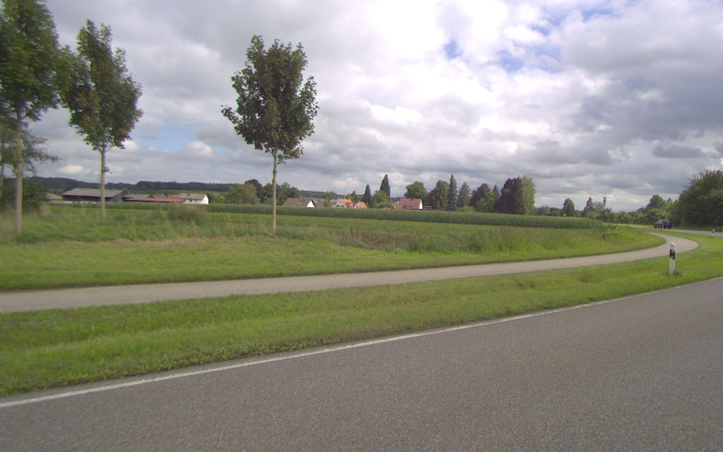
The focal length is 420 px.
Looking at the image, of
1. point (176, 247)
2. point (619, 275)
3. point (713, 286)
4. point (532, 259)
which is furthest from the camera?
point (532, 259)

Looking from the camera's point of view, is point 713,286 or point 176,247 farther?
point 176,247

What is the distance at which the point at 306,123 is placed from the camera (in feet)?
54.0

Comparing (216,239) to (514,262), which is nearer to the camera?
(216,239)

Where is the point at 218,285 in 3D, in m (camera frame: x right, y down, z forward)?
(-3.16, 1.27, 9.47)

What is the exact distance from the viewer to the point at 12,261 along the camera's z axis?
400 inches

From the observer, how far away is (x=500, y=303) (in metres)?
7.50

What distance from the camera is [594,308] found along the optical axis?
24.2 ft

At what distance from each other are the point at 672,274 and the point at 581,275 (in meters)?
2.31

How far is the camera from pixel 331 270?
12443mm

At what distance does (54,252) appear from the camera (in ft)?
36.1

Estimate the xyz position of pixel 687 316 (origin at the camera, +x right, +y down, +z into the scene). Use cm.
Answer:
(533, 143, 666)

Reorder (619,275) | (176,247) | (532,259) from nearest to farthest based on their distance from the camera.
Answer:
(619,275) → (176,247) → (532,259)

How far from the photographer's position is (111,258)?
11250mm

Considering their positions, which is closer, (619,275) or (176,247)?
(619,275)

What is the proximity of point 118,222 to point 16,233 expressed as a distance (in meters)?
3.63

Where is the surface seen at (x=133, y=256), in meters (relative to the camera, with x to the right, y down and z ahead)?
(-6.19, 0.79, 11.66)

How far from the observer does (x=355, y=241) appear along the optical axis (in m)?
17.3

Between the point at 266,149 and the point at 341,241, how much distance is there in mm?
4453

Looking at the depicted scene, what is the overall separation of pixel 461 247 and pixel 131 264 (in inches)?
502

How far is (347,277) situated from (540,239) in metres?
15.7

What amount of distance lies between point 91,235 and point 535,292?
12.9 meters

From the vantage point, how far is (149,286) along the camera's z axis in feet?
30.5
